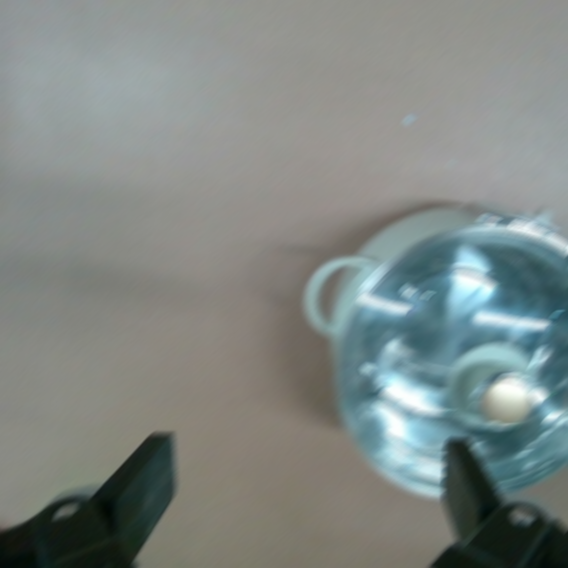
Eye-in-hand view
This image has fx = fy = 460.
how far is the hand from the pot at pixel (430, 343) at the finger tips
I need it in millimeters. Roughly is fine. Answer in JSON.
{"answer_mm": 308}

